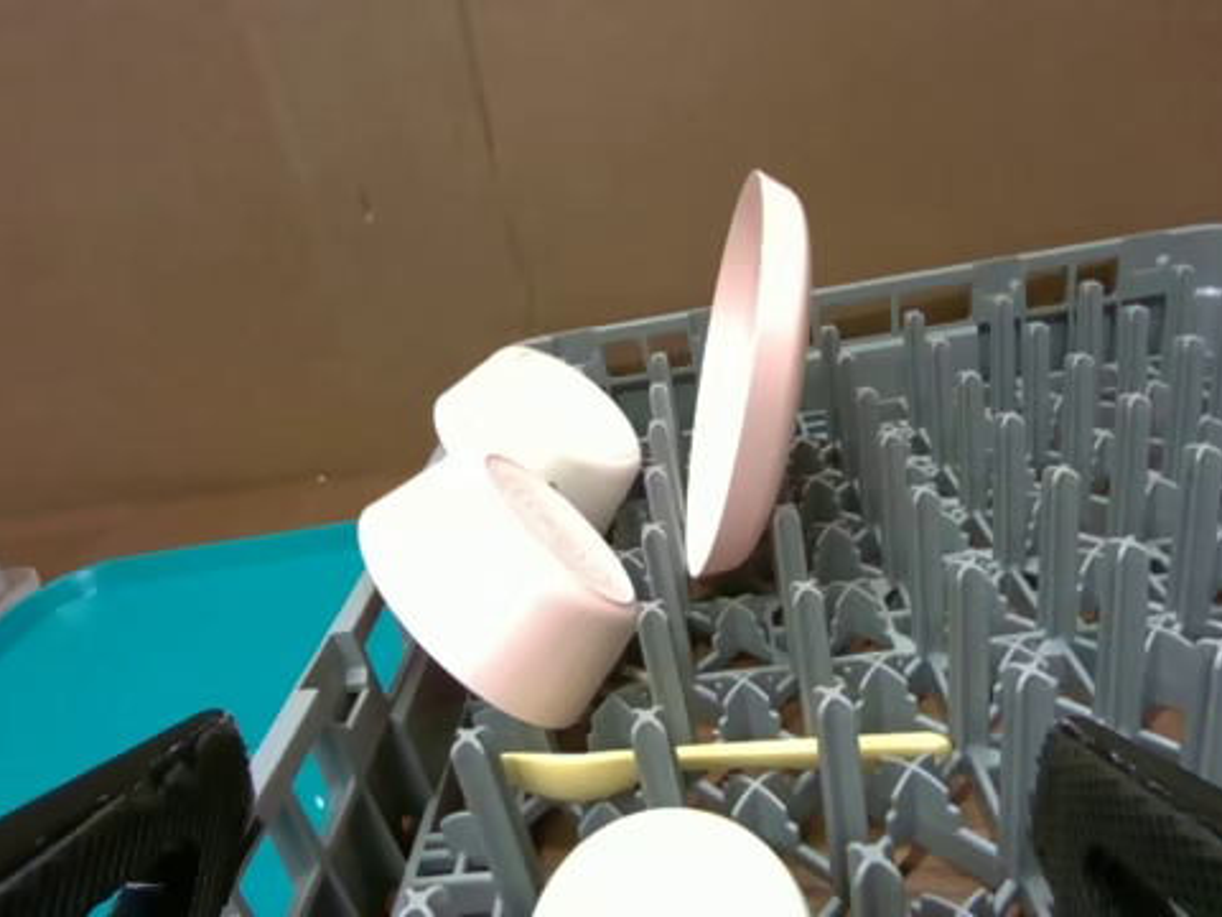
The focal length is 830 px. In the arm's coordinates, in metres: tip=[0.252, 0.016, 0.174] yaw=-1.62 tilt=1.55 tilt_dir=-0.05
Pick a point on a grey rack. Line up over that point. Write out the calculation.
Grey rack: pixel (1118, 500)
Where the gripper would land: below the image
Error right in the image ≈ 0.203 m
Error up in the image ≈ 0.276 m
Image right, in the arm's axes = (cos(yaw), sin(yaw)) = (cos(-1.62), sin(-1.62)) = (-0.049, -0.999)
Image up, in the arm's axes = (-sin(yaw), cos(yaw)) = (0.999, -0.049)
Move = error right × image right + error up × image up = 0.203 × (-0.049, -0.999) + 0.276 × (0.999, -0.049) = (0.266, -0.216) m
Goal = tip + move = (0.252, 0.016) + (0.266, -0.216) = (0.518, -0.200) m
Distance to move = √(0.266² + (-0.216)²) = 0.343 m
Already lined up (within 0.02 m)? 0.343 ≥ 0.02, so no
